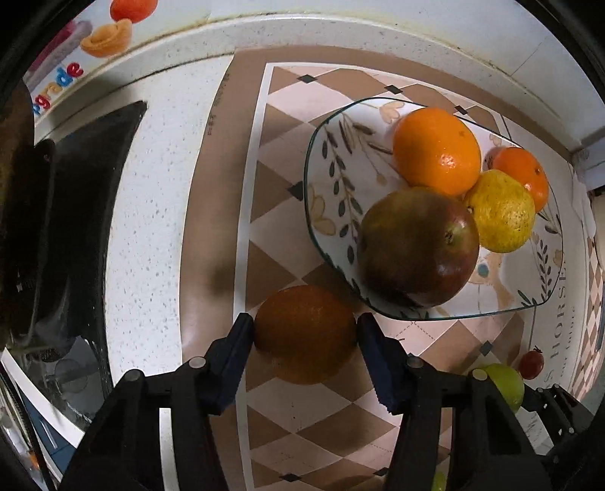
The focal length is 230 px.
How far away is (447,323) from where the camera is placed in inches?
5.80

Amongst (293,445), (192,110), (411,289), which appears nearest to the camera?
(411,289)

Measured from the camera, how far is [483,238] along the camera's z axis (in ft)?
0.393

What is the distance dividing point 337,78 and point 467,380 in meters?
0.239

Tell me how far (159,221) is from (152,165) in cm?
5.5

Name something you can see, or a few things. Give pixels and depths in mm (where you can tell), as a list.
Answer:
- glass plate (329, 159)
- pan (34, 227)
- dark red apple (418, 247): 88 mm
- dark orange (304, 334): 96 mm

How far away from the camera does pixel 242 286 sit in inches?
5.87

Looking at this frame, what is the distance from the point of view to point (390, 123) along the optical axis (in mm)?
146

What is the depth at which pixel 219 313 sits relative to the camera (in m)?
0.147

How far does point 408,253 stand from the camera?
0.297 ft

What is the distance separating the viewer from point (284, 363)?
0.321ft

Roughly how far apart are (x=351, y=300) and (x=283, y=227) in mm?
66

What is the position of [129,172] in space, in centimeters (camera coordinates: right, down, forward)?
(-16.1, -7.8, 15.8)

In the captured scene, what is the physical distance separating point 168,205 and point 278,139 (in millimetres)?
99

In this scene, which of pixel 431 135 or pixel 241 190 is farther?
pixel 241 190

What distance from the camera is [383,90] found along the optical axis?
0.168 metres

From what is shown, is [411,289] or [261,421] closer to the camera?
[411,289]

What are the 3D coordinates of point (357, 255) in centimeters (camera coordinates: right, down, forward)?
(2.9, -0.1, 12.4)
